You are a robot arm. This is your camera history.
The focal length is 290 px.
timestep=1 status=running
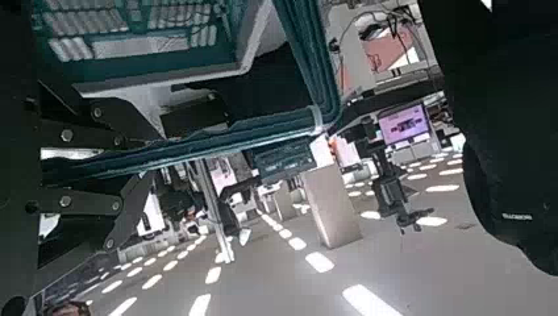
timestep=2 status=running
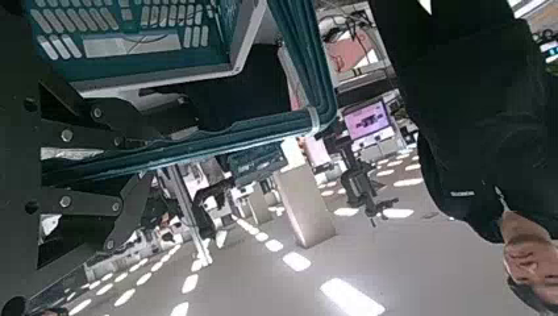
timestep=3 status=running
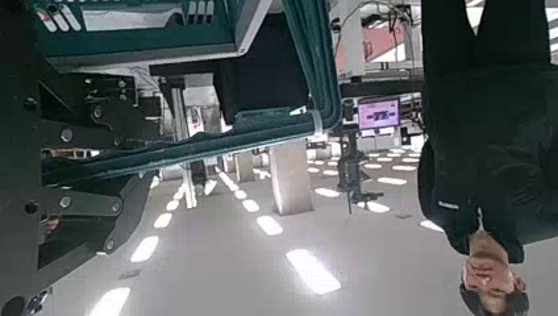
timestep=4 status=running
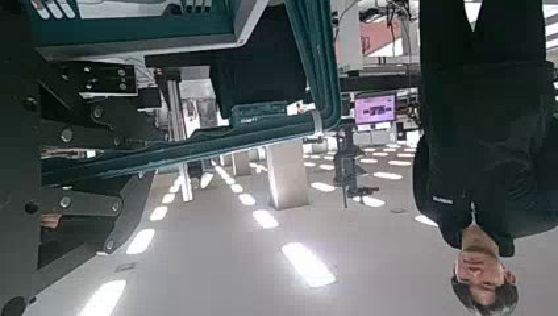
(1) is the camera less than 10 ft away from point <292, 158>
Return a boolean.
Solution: False
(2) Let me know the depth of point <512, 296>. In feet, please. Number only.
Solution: 3.4
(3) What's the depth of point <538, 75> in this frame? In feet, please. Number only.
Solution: 3.1
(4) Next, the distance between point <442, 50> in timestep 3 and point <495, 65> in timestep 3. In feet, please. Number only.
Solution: 0.7
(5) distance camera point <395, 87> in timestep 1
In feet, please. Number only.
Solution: 5.8
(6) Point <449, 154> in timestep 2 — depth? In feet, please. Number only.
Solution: 3.3
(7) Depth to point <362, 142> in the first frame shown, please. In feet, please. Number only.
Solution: 6.5
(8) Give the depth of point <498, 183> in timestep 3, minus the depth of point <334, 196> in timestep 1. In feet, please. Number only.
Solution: -16.4
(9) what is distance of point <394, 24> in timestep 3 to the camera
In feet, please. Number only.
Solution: 7.0
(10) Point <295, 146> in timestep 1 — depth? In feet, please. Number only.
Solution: 7.8
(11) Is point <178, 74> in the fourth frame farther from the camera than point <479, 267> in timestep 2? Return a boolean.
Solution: False
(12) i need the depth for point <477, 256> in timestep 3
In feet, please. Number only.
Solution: 3.6
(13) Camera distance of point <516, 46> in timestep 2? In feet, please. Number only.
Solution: 2.8
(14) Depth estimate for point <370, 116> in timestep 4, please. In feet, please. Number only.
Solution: 6.9
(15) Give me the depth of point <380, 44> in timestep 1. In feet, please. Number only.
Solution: 7.8
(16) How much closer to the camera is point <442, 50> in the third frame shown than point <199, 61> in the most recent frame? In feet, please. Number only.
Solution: 4.6
